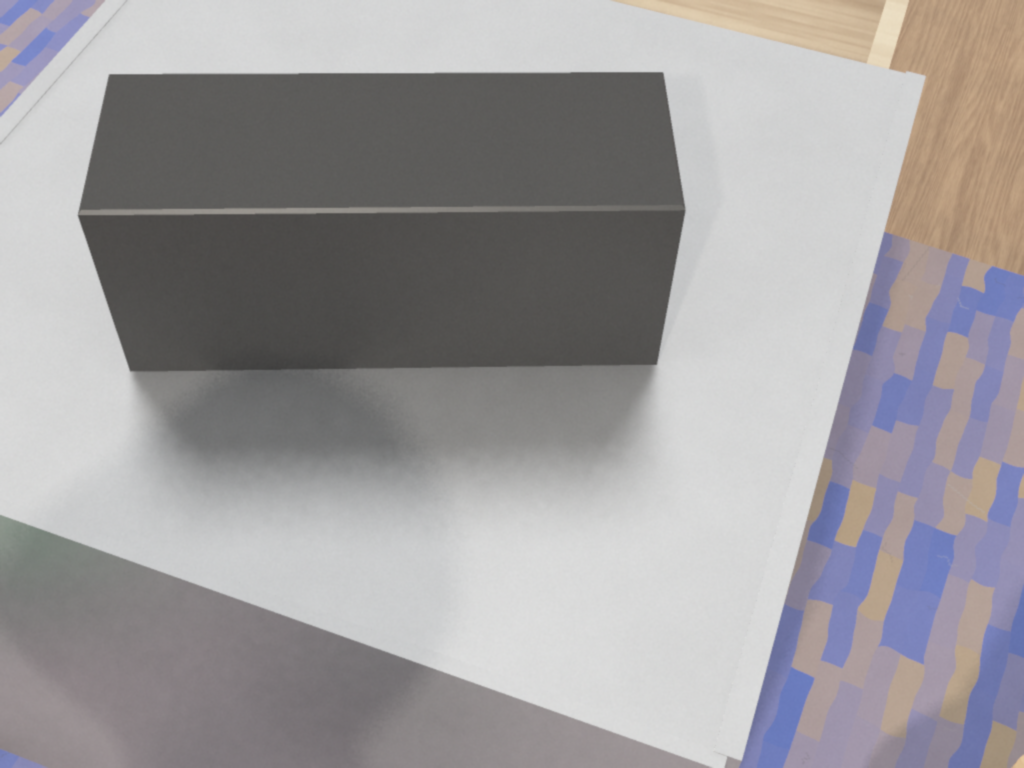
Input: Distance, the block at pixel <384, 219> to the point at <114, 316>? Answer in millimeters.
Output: 77mm.
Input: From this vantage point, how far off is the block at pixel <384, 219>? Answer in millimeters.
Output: 307mm.
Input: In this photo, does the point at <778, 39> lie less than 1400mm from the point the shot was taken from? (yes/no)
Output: Yes.
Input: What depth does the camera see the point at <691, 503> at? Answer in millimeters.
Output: 330mm.
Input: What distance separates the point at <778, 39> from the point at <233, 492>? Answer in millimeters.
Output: 375mm.
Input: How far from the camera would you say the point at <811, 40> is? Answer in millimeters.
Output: 596mm.
